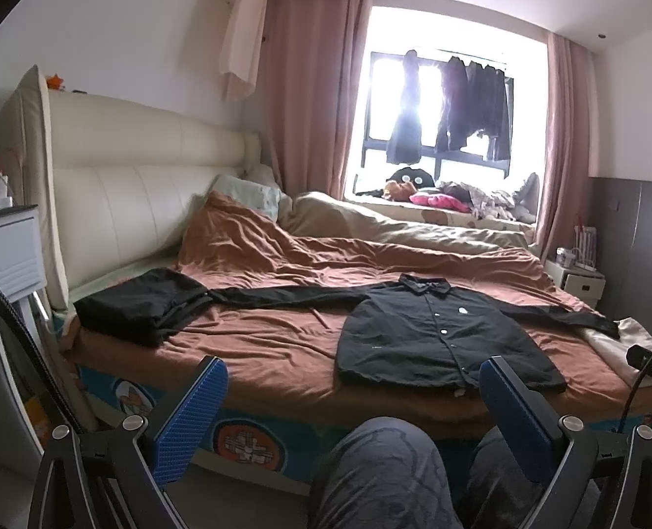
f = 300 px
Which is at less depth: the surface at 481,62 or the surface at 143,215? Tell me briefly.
The surface at 143,215 is nearer.
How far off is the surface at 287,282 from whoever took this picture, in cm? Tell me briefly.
Estimated at 100.0 centimetres.
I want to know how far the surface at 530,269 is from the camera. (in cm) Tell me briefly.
Roughly 112.3 centimetres.
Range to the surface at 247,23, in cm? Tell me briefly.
Somewhere near 137.0 centimetres.
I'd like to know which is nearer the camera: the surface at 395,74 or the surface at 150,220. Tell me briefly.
The closer one is the surface at 150,220.
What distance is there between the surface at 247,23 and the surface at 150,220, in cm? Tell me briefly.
roughly 136.3 centimetres
